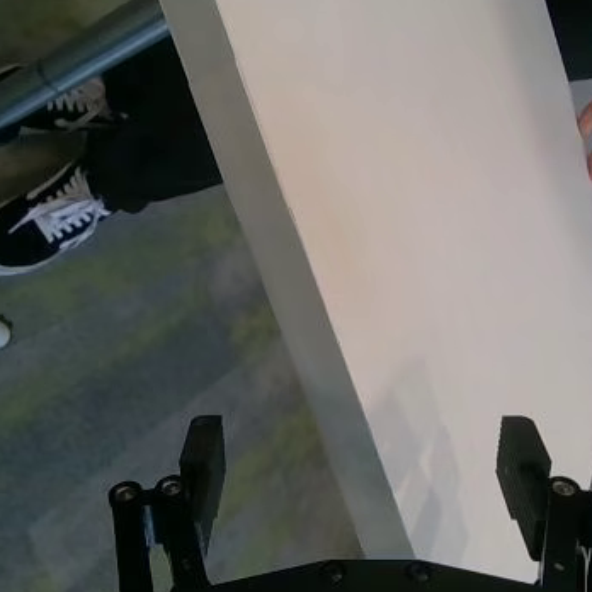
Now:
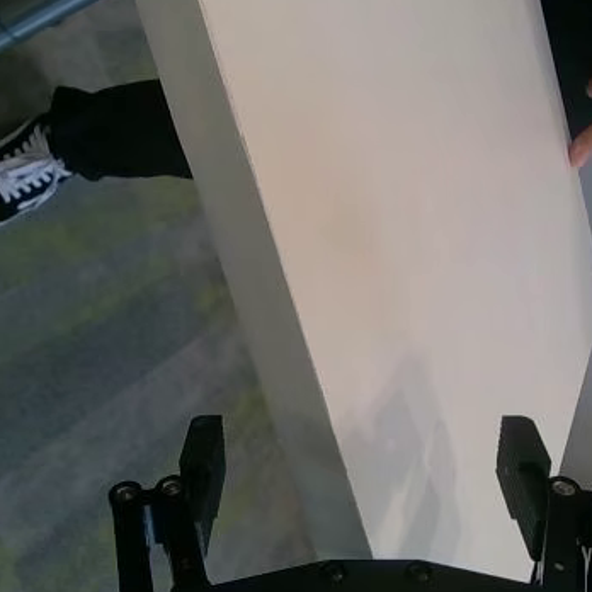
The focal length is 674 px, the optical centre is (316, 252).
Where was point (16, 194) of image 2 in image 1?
[58, 234]
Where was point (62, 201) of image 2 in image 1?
[101, 240]
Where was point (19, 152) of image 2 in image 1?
[61, 194]
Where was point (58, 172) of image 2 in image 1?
[98, 212]
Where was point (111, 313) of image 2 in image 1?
[149, 347]
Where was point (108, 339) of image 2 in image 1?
[146, 372]
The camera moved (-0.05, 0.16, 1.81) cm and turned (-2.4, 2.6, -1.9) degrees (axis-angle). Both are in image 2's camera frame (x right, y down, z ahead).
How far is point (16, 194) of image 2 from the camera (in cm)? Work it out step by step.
Same point in image 1: (58, 234)
Lens distortion: small
Without the rotation = (58, 234) rotated by (2.4, -2.6, 1.9) degrees = (23, 196)
Shift in x = 23 − 16 = 7 px, too small to triangulate
Depth by eye ≈ 90.7 cm
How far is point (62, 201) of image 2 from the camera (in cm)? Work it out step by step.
Same point in image 1: (101, 240)
Lens distortion: small
Without the rotation = (101, 240) rotated by (2.4, -2.6, 1.9) degrees = (67, 204)
Shift in x = 67 − 62 = 5 px, too small to triangulate
Depth by eye ≈ 104.9 cm
